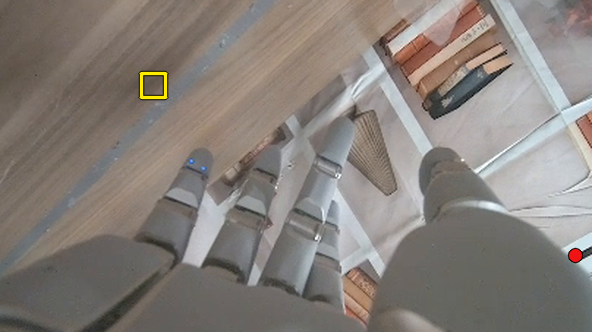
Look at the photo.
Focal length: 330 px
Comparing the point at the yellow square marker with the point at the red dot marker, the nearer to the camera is the point at the yellow square marker.
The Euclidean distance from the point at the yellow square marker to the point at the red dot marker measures 55.5 cm.
